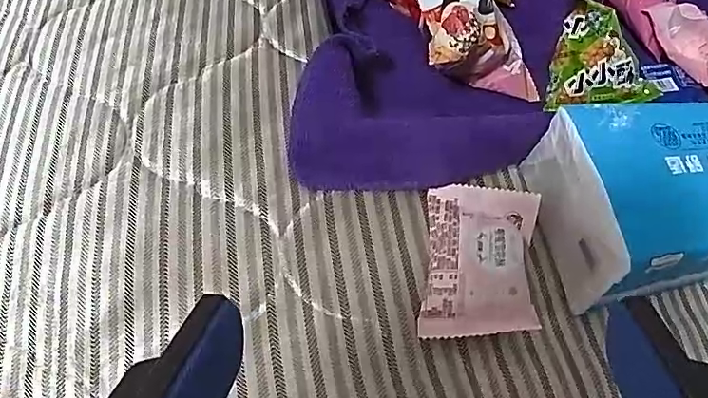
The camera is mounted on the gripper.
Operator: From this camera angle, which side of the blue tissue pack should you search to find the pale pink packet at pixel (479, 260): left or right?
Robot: left
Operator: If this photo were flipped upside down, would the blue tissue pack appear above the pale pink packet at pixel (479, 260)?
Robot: no
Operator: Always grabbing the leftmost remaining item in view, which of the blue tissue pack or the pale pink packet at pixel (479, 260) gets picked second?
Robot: the blue tissue pack
